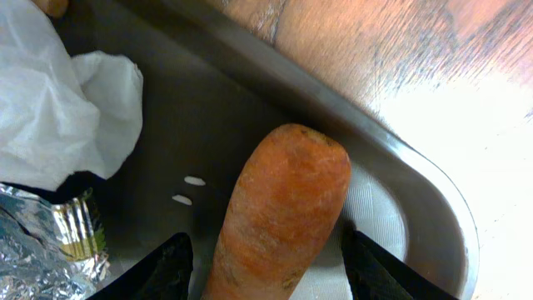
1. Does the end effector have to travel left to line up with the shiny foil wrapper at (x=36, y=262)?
Yes
